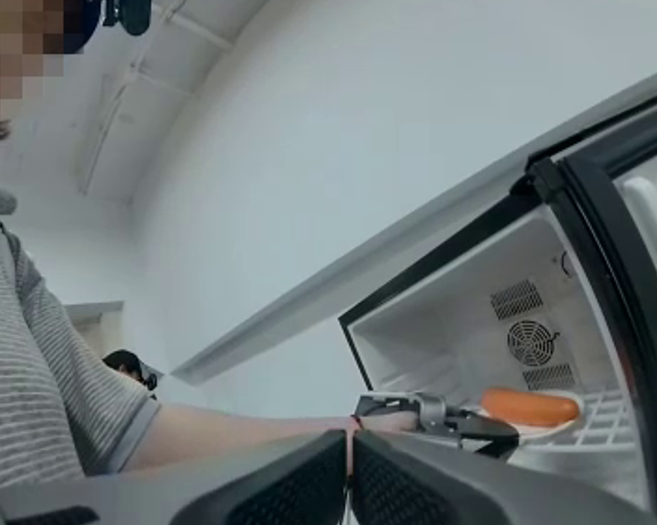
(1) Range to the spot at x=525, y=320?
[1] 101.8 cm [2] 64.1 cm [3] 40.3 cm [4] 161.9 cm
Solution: 3
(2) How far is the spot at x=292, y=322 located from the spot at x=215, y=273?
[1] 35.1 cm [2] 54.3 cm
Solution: 2
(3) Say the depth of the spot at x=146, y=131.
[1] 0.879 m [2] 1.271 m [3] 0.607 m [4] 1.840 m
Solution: 4
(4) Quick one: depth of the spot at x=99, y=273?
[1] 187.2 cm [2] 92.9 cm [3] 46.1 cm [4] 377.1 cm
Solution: 1
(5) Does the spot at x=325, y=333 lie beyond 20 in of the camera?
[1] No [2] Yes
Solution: 2
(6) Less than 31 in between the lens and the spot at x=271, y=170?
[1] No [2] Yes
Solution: 1
